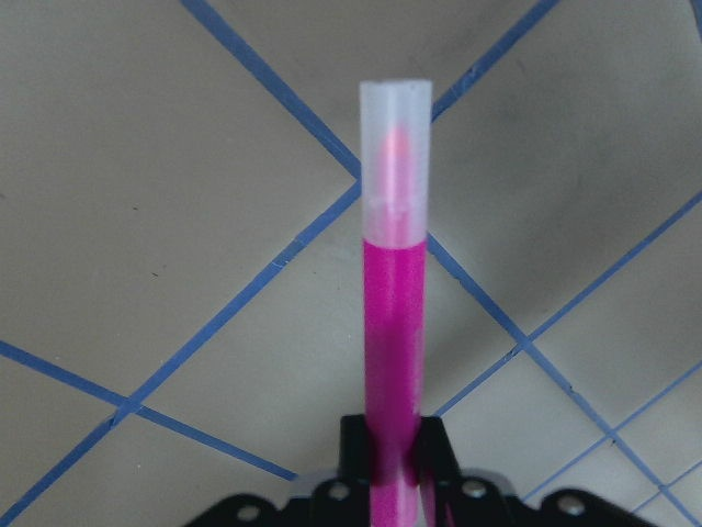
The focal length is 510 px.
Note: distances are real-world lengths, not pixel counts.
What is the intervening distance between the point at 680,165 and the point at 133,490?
1.704 ft

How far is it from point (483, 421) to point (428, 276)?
0.206 metres

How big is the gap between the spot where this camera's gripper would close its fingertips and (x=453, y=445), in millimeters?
394

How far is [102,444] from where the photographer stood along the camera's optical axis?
15.21 inches

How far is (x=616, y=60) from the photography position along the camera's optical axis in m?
0.342

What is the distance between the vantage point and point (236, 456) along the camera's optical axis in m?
0.437

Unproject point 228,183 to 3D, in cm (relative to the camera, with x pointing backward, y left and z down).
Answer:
(-30.9, 7.5, -4.8)

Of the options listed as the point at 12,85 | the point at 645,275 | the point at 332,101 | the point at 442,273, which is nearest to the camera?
the point at 12,85

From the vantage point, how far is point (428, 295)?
40.4 cm

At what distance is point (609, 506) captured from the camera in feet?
0.341

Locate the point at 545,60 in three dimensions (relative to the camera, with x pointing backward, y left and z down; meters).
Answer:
(-0.327, -0.123, -0.130)

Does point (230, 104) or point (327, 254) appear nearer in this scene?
point (230, 104)

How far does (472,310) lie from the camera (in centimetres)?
42.6

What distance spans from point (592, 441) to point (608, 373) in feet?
0.383

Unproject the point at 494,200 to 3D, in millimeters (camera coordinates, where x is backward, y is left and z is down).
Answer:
(-374, -103, -46)

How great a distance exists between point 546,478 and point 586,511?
58.5 centimetres

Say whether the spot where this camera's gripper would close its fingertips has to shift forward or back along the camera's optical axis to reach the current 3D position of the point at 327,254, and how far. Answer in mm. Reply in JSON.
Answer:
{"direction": "forward", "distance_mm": 196}

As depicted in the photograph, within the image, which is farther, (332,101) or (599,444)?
(599,444)

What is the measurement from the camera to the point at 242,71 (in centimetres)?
27.8

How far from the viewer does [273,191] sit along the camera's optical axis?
1.050 feet

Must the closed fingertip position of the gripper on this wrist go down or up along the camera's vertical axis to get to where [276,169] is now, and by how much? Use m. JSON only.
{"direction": "up", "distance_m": 0.115}

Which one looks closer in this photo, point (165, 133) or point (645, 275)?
point (165, 133)

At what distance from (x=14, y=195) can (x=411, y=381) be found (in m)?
0.256

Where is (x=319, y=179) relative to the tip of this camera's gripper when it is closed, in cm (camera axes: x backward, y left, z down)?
(-16.4, 3.3, -11.1)

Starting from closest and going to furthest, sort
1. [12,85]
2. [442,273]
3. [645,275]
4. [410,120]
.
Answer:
[410,120] → [12,85] → [442,273] → [645,275]

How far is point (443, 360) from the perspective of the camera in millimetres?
449

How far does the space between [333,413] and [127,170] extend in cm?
26.5
